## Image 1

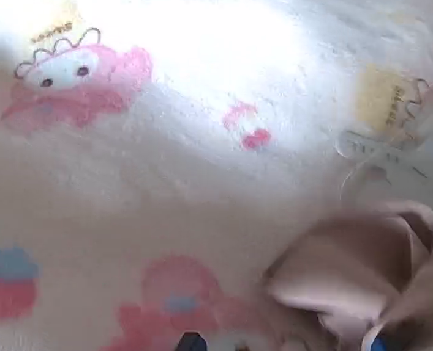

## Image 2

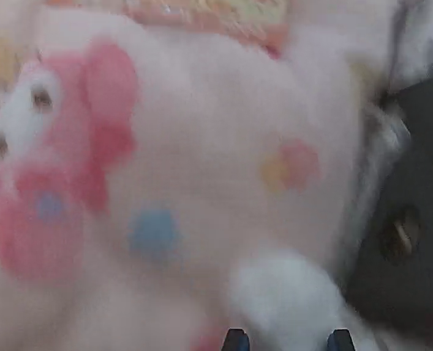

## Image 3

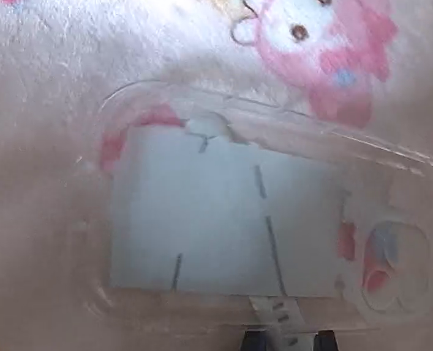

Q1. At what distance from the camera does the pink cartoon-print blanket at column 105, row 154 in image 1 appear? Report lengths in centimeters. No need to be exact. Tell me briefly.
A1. Around 20 cm.

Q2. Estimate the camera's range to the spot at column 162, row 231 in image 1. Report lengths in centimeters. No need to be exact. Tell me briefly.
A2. The camera is 17 cm from the spot at column 162, row 231 in image 1.

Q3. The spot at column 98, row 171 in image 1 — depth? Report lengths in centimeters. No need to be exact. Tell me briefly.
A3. Its depth is about 19 cm.

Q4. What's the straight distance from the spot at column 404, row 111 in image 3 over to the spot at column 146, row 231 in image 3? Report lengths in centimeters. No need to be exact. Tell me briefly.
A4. That's roughly 11 cm.

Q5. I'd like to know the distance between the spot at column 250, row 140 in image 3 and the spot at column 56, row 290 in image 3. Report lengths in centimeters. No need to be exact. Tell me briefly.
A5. roughly 7 cm

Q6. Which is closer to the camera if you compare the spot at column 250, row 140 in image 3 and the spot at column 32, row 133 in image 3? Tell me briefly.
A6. The spot at column 32, row 133 in image 3, it seems.

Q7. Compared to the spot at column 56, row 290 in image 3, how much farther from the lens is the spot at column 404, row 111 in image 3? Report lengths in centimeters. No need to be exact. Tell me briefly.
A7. That's about 5 cm.

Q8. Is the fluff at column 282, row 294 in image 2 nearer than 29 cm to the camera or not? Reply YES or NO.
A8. YES.

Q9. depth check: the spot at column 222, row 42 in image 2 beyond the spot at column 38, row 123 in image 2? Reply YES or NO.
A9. YES.

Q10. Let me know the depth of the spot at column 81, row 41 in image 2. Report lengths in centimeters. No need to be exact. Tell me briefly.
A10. About 12 cm.

